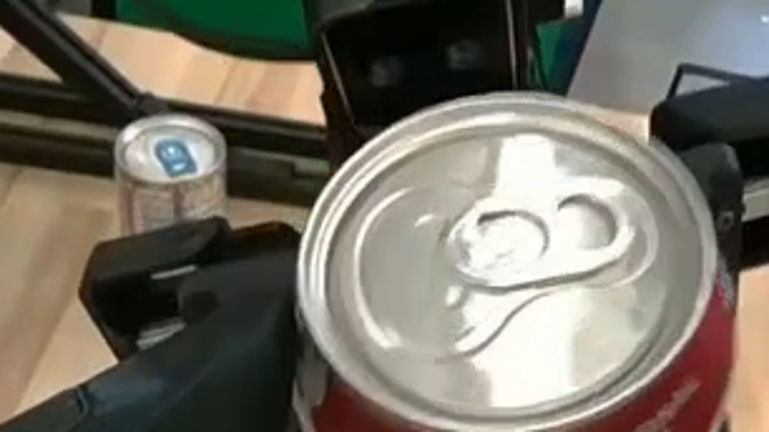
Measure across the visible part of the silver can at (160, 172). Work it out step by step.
Actual size ≈ 5.0 cm
Edges: (116, 176), (224, 167)
Size in the image = √((224 − 116)² + (176 − 167)²) = 108 px
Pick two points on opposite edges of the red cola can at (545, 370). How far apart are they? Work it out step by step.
Actual size ≈ 5.6 cm
Edges: (302, 370), (732, 370)
Size in the image = 732 − 302 = 430 px
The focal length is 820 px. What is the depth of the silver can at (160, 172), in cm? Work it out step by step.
Distance = focal length × actual size / size in the image = 820 × 5.0 / 108 = 38.0 cm
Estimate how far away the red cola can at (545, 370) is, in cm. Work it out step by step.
Distance = focal length × actual size / size in the image = 820 × 5.6 / 430 = 10.7 cm
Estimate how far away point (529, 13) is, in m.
0.202
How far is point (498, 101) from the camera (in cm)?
12.1
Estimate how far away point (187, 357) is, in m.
0.082
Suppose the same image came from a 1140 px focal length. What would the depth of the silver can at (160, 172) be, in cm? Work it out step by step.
Distance = focal length × actual size / size in the image = 1140 × 5.0 / 108 = 52.8 cm
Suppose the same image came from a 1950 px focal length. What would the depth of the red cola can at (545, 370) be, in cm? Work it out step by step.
Distance = focal length × actual size / size in the image = 1950 × 5.6 / 430 = 25.4 cm
